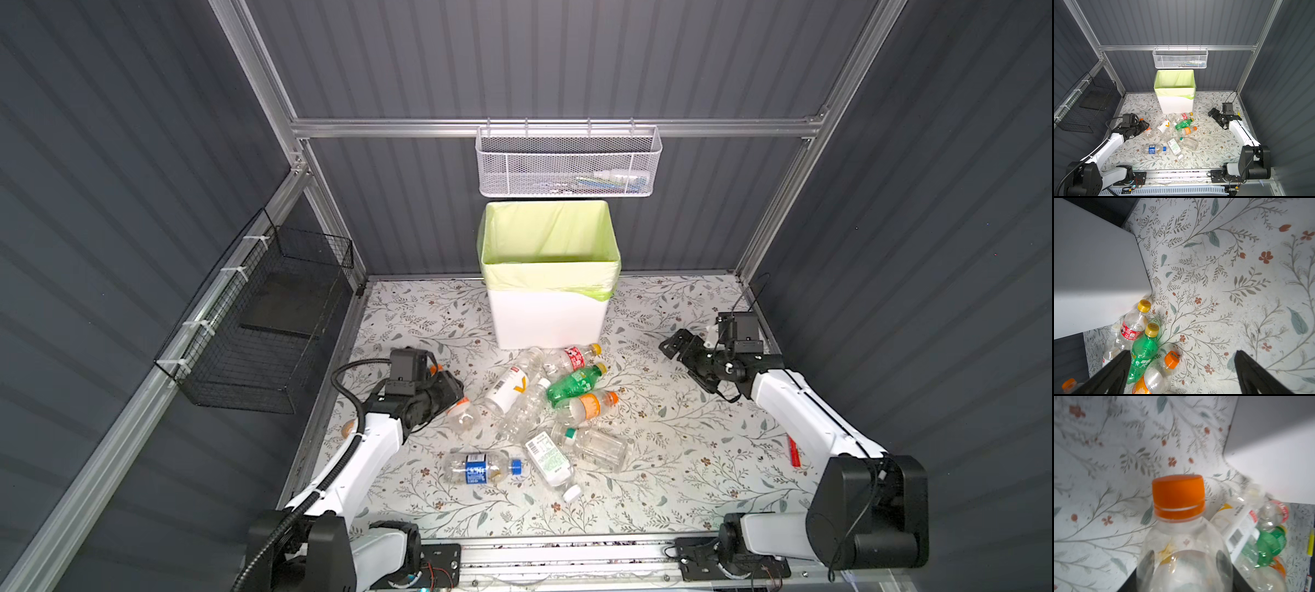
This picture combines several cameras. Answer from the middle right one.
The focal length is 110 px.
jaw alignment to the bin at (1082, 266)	Left by 6.7 inches and up by 1.7 inches.
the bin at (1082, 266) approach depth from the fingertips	5.1 inches.
